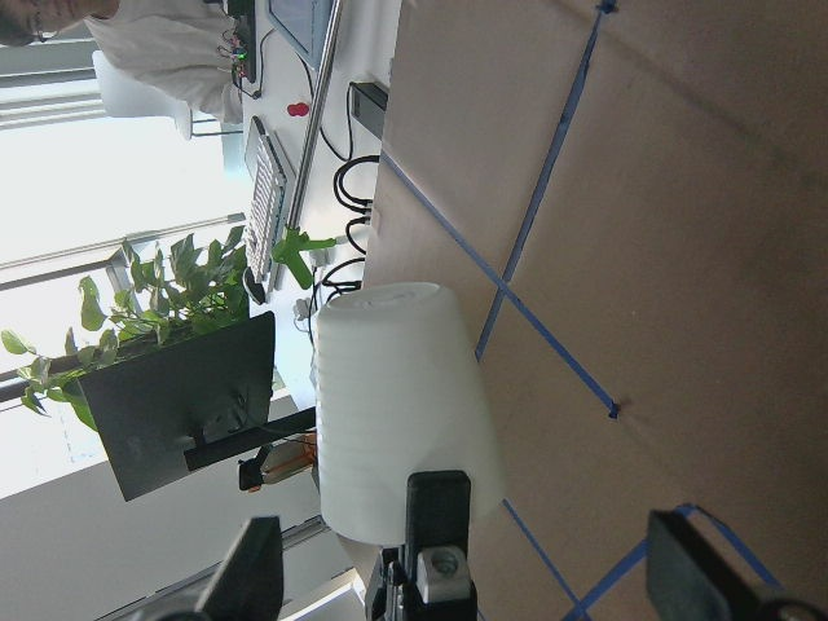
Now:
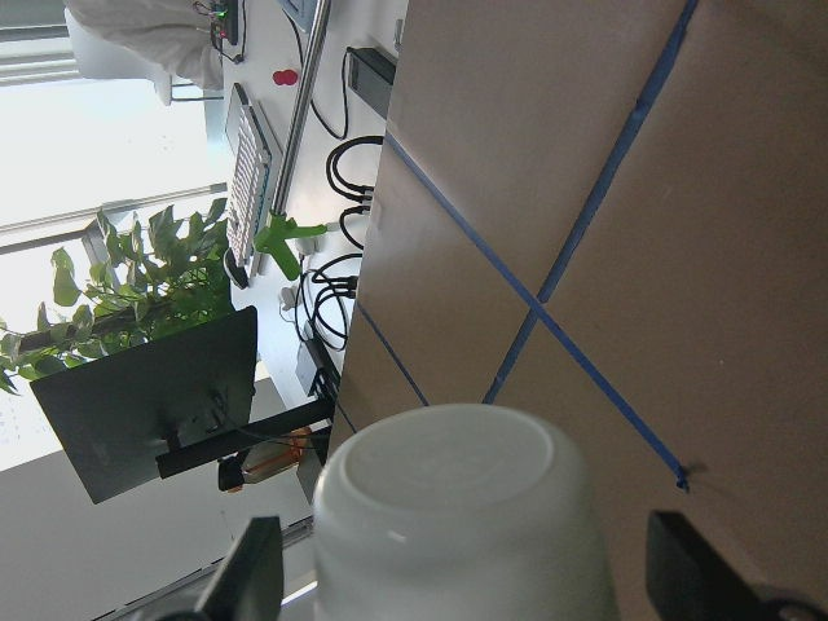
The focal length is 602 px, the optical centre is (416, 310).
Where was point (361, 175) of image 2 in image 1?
[364, 190]
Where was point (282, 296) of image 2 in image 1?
[297, 308]
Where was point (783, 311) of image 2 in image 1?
[669, 267]
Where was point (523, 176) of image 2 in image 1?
[486, 180]
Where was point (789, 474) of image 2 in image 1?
[686, 396]
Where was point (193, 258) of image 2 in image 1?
[212, 283]
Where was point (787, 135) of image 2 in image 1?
[658, 136]
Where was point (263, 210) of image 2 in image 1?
[279, 228]
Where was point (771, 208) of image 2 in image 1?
[654, 191]
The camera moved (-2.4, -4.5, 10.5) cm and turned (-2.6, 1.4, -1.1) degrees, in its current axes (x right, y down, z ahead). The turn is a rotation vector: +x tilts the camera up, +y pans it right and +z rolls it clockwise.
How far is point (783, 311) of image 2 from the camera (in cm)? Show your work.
In image 1: (669, 267)
Lens distortion: small
Without the rotation = (669, 267) rotated by (2.6, -1.4, 1.1) degrees = (654, 245)
Parallax in x = 654 − 783 = -129 px
Pixels from centre = 654 − 416 = 238 px
Depth = (focal length × move right − pixels from centre × move ahead) ÷ parallax = (602 × (-2.4) − 238 × 10.5) ÷ (-129) = (-1444.8 − 2499) ÷ (-129) = -3943.8 ÷ (-129) = 30.6 cm
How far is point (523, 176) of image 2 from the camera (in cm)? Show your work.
In image 1: (486, 180)
Lens distortion: small
Without the rotation = (486, 180) rotated by (2.6, -1.4, 1.1) degrees = (475, 153)
Parallax in x = 475 − 523 = -48 px
Pixels from centre = 475 − 416 = 59 px
Depth = (focal length × move right − pixels from centre × move ahead) ÷ parallax = (602 × (-2.4) − 59 × 10.5) ÷ (-48) = (-1444.8 − 619.5) ÷ (-48) = -2064.3 ÷ (-48) = 43.0 cm
